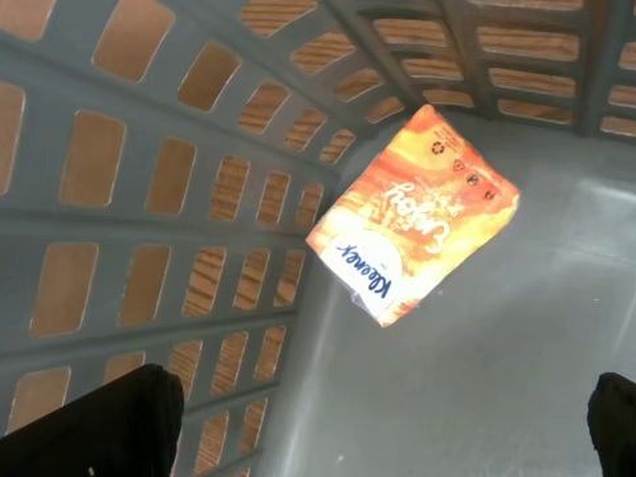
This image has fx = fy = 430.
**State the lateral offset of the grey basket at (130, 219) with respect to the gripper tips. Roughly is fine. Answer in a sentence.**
Relative to the jaws, the side-to-side position of the grey basket is 71 millimeters to the left.

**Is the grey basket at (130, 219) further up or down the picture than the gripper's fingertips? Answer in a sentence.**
In the picture, the grey basket at (130, 219) appears further up.

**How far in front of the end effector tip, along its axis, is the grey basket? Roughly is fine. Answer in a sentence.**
Measured along the approach axis, the fingertips are short of the grey basket by 41 millimeters.

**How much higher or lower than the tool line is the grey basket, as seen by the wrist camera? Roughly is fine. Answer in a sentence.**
The tool-frame vertical offset from the gripper line to the grey basket comes out to 24 millimeters up.

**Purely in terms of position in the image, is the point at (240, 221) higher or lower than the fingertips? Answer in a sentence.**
The point at (240, 221) is higher in the image.

